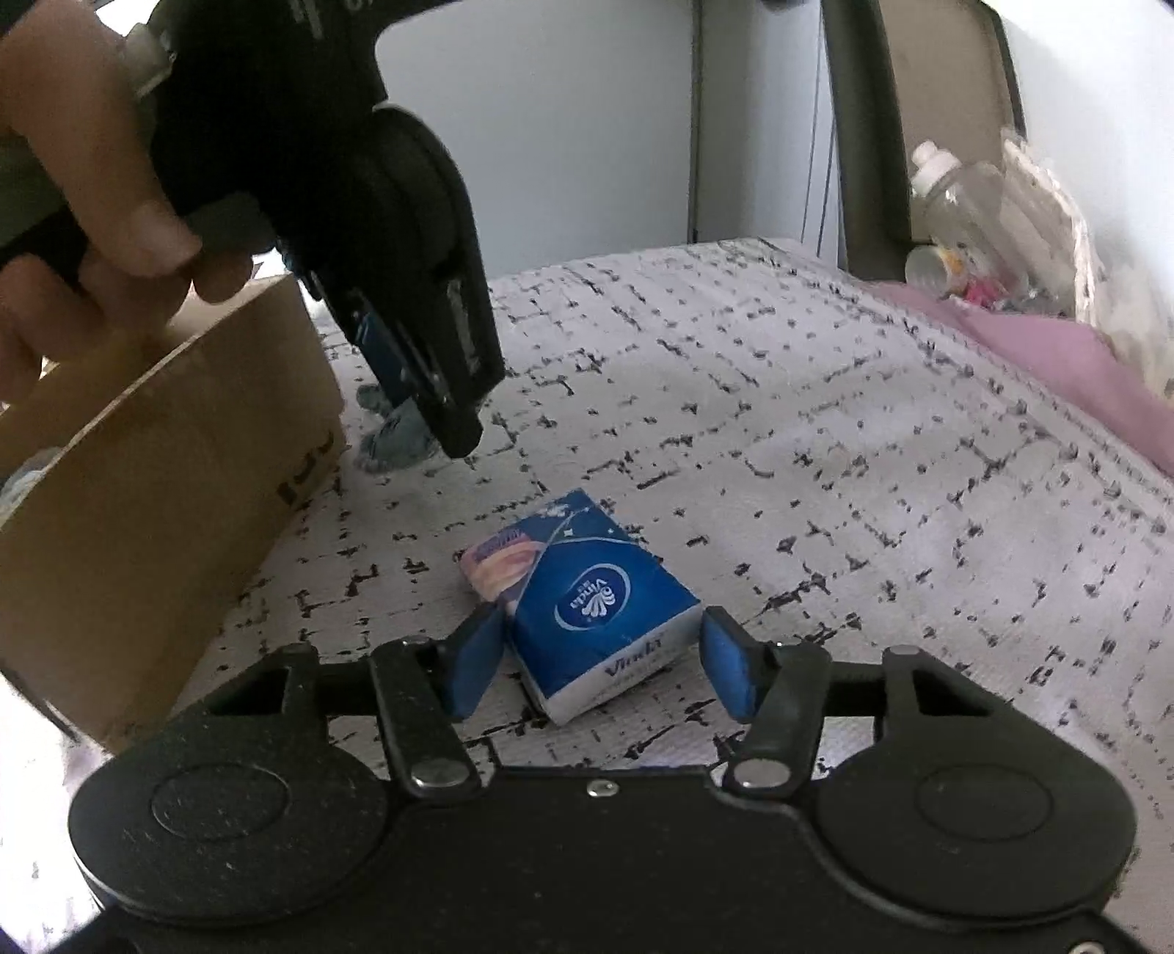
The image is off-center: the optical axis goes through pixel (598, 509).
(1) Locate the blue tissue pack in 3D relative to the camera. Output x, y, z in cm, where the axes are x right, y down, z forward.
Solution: [0.0, 3.3, 13.4]
